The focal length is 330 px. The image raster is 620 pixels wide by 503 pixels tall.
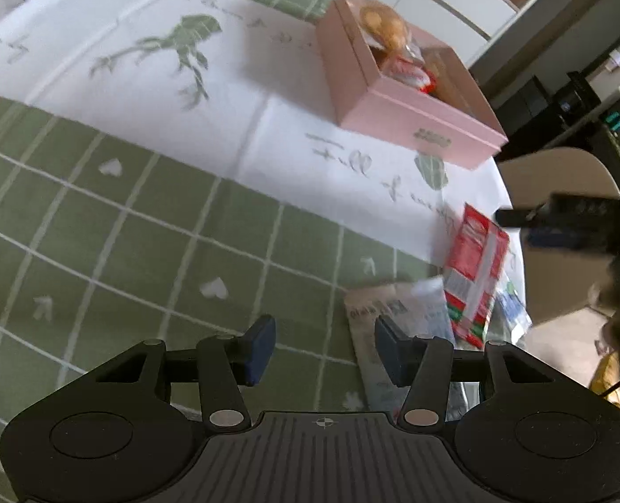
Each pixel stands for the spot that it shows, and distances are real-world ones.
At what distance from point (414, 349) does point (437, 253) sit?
0.201 metres

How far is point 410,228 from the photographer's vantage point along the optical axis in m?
0.276

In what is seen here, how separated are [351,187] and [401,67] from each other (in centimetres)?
18.2

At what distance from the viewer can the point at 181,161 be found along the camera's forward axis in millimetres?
209

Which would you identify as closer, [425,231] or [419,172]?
[425,231]

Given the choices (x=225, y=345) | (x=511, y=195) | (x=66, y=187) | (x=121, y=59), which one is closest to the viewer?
(x=225, y=345)

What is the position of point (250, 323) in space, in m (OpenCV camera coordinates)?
(-0.034, 0.042, 0.187)

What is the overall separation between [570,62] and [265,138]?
3.312 meters

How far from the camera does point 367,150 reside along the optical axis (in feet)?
0.962

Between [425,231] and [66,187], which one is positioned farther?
[425,231]

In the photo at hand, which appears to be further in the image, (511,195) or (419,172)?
(511,195)

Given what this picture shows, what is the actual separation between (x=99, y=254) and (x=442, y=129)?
31.3 centimetres

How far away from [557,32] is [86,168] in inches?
131.37

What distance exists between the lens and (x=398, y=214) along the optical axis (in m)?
0.276

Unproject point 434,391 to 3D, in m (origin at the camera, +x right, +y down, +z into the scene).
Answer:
(0.029, 0.033, 0.068)

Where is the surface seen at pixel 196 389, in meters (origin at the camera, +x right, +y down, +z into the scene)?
(-0.059, 0.072, 0.154)

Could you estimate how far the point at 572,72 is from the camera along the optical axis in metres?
1.448

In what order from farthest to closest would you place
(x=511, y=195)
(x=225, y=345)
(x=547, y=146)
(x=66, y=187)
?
(x=547, y=146)
(x=511, y=195)
(x=66, y=187)
(x=225, y=345)

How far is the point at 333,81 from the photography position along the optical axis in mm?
302

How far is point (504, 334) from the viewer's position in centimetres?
27.7

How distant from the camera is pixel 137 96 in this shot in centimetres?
21.2

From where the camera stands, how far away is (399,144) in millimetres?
315

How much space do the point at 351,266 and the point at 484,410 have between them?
0.581 ft
